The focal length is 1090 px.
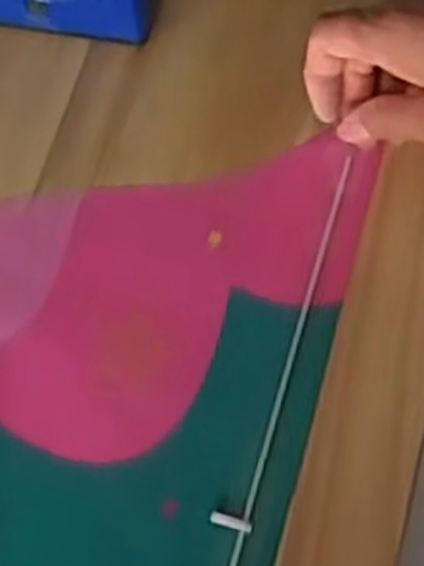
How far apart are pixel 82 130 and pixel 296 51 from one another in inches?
4.66

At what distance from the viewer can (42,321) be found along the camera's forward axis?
504mm

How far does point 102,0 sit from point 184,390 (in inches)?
7.76

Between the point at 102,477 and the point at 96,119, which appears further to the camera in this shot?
the point at 96,119

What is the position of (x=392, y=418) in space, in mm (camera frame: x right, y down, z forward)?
(81, 61, 507)

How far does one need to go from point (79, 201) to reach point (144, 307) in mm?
63

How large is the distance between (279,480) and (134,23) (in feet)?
0.77

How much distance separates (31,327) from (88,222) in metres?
0.06

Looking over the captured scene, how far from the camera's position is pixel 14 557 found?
47.5cm

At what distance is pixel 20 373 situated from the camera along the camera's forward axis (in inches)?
19.62

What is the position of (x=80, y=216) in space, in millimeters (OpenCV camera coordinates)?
(-63, -32, 523)

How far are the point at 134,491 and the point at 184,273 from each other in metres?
0.10

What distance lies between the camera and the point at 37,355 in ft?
1.64

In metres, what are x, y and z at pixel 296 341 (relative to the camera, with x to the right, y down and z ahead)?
(0.039, 0.026, 0.508)

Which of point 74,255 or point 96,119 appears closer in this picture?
point 74,255

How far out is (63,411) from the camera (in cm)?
49.3

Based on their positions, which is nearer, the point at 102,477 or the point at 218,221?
the point at 102,477

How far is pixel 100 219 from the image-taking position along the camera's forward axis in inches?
20.64

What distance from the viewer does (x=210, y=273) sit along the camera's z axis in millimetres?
521

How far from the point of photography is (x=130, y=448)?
0.49m

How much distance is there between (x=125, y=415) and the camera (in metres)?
0.49
